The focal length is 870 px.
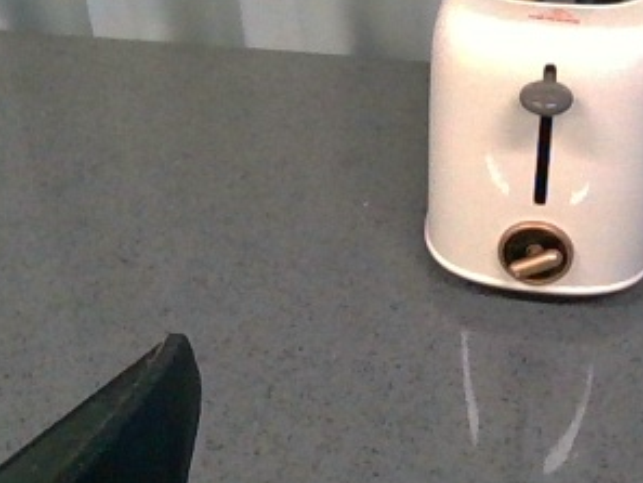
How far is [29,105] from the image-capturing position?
2.409 ft

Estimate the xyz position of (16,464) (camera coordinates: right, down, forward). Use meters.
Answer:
(-0.027, 0.020, 0.083)

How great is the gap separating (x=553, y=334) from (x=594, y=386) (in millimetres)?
42

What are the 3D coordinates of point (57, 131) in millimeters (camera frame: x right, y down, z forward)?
(-197, -85, 690)

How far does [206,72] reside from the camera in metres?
0.77

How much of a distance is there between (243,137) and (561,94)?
0.33m

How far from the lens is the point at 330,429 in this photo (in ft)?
1.35

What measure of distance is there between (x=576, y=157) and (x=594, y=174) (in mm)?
13

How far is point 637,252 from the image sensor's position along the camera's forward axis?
0.44 m

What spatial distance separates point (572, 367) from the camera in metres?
0.43

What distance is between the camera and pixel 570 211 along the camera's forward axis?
0.42 meters

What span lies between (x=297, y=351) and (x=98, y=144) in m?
0.29

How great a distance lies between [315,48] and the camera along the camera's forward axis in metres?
0.78

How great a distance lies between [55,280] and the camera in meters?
0.53

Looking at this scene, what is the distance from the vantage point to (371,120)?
67.3 centimetres

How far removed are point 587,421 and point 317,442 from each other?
0.417 ft

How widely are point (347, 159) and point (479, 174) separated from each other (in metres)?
0.20

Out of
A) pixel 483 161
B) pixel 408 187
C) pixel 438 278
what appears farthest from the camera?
pixel 408 187

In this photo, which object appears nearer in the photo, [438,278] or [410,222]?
[438,278]

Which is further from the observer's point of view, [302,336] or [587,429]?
[302,336]

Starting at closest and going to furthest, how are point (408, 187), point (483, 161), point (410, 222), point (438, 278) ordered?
point (483, 161) < point (438, 278) < point (410, 222) < point (408, 187)

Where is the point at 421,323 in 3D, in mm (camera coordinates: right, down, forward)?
(55, 44, 469)

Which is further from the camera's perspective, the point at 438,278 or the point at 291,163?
the point at 291,163
